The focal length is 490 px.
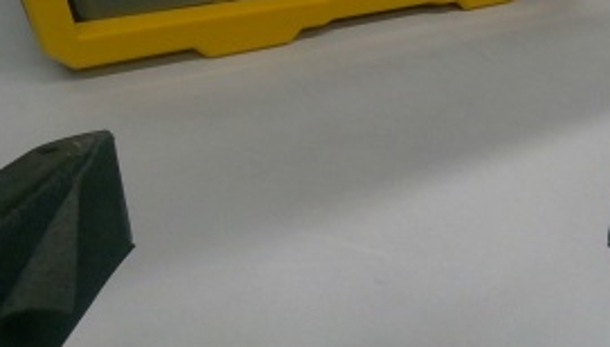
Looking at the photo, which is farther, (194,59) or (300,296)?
(194,59)

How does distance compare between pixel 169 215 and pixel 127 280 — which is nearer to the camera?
pixel 127 280

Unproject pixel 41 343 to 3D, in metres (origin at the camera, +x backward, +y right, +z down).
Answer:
(-0.067, -0.035, 0.023)

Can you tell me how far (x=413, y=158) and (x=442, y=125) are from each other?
0.112 ft

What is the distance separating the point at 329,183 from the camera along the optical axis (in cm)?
20.9

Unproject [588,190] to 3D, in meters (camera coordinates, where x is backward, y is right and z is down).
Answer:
(-0.211, 0.129, 0.008)

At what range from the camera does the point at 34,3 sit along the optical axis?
0.227 metres

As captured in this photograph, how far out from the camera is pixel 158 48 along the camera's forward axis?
26.4 centimetres

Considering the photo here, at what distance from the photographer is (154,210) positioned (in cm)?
19.4

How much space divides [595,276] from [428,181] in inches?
2.96

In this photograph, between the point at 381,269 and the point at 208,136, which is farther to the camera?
the point at 208,136

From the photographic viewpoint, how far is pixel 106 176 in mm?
83

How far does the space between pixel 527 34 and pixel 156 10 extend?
240mm

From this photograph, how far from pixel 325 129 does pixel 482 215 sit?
0.084 metres

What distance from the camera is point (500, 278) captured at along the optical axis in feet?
0.571

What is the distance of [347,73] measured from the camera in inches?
10.89

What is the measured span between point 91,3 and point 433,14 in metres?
0.219

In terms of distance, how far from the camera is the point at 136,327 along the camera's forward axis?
15.6 cm

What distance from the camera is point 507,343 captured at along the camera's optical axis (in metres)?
0.154

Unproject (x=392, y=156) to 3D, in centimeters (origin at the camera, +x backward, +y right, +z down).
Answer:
(-22.4, 4.1, -0.8)

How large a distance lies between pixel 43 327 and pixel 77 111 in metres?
0.192

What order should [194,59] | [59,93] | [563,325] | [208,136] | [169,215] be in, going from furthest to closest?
[194,59] > [59,93] > [208,136] > [169,215] > [563,325]

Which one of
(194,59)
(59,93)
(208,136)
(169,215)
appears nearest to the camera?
(169,215)
